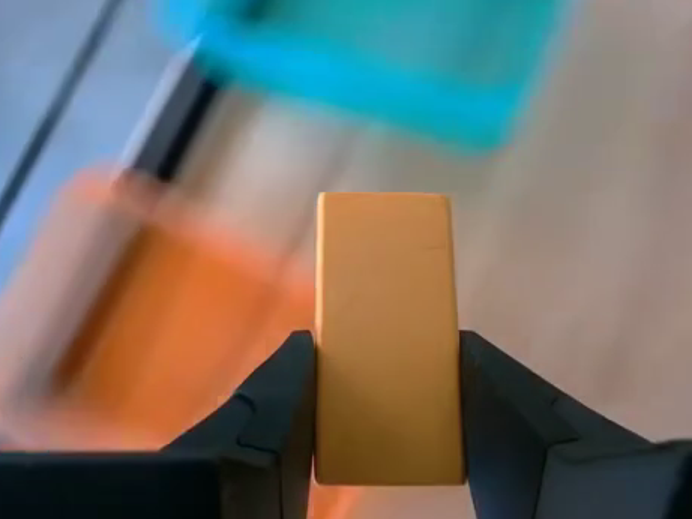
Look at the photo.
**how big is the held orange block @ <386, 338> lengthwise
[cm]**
5.6 centimetres

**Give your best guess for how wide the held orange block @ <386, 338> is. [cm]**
2.7 centimetres

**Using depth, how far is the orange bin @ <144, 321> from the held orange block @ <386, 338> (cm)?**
22.1 centimetres

